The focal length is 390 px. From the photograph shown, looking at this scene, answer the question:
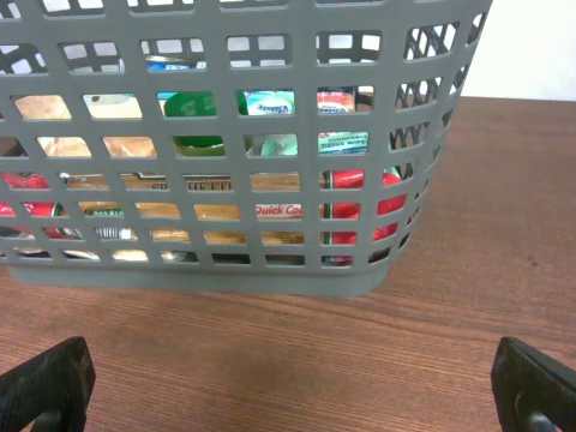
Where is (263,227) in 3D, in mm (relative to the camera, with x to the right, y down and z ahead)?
(-15, 7, 240)

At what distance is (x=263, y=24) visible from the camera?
0.151 metres

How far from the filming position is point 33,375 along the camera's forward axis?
0.075m

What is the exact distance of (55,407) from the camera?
82 millimetres

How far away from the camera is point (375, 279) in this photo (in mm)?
288

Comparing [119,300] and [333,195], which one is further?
[119,300]

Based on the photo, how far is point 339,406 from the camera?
23.6 centimetres

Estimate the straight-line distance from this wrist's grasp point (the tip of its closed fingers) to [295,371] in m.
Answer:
0.174

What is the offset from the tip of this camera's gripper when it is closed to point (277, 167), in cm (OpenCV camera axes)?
(-0.6, -6.0, 10.7)

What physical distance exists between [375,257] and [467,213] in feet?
0.495

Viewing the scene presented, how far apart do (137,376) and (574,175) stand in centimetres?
44.7

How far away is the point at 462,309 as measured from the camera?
283 millimetres

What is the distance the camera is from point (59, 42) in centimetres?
16.4

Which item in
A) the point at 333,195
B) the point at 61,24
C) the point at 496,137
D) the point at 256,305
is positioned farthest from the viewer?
the point at 496,137

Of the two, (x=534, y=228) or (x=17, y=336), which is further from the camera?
(x=534, y=228)

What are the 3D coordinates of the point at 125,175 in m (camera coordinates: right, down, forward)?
(-0.099, -0.024, 0.238)

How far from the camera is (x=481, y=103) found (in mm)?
539

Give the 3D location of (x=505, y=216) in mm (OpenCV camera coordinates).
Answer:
(202, 1, 355)

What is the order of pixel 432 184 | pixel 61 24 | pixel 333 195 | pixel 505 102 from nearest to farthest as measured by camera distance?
pixel 61 24 → pixel 333 195 → pixel 432 184 → pixel 505 102

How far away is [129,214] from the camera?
0.243m

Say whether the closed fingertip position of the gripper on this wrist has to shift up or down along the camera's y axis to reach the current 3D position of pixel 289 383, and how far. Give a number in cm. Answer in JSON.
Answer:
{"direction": "down", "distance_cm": 7.3}

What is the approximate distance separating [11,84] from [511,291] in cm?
34.0

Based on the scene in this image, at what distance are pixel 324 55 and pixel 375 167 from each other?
24.2cm

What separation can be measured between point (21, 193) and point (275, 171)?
0.158 m

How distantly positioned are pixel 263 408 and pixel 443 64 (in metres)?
0.213

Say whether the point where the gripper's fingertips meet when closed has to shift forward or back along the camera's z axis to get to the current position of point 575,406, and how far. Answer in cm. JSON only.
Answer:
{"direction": "back", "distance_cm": 2.8}

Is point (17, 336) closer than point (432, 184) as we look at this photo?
Yes
